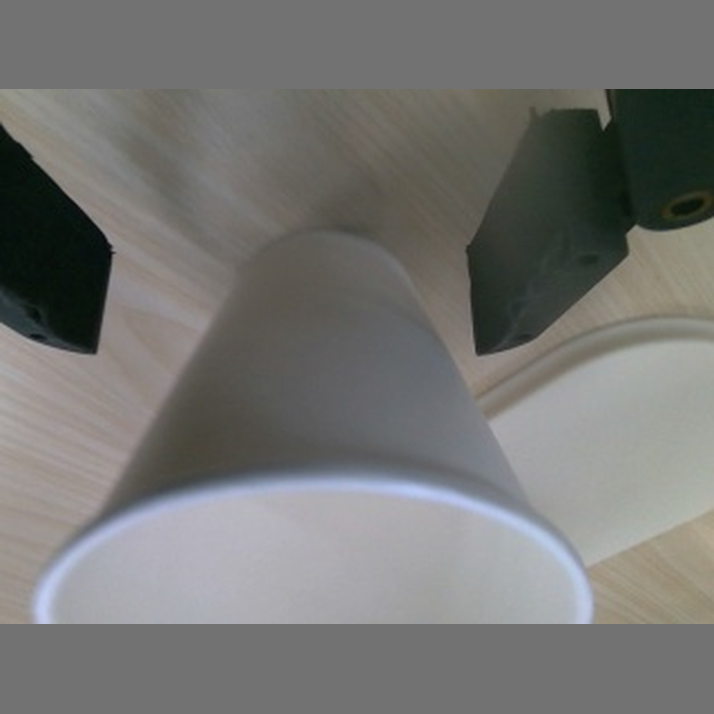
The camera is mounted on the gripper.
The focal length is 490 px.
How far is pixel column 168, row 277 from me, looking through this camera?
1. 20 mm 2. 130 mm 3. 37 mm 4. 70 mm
2
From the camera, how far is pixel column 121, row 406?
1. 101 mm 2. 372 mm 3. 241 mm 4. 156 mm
4
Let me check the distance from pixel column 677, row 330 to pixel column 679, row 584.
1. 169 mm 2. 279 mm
1
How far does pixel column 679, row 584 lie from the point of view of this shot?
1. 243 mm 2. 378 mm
1
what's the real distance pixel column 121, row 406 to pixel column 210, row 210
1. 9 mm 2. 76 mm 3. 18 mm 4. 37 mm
2
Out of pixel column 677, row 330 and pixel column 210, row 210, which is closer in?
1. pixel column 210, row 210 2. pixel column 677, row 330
1
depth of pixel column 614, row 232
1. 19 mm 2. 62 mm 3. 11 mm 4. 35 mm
2
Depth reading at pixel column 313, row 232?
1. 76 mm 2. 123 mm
2
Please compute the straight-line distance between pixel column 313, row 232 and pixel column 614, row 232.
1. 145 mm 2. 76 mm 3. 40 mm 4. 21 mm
2
